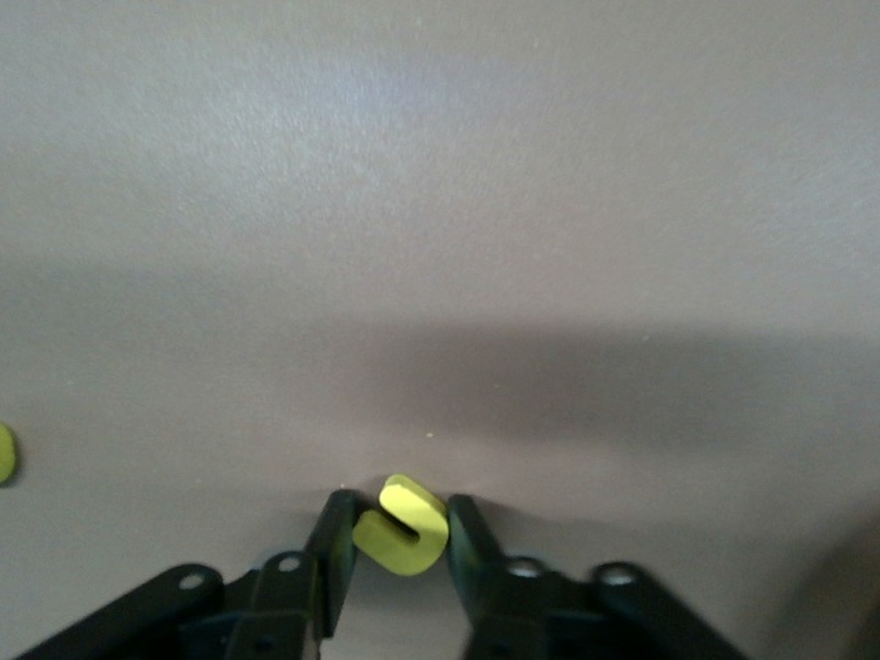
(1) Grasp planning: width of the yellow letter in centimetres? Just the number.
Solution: 2.3
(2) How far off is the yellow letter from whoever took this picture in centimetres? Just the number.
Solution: 15.7
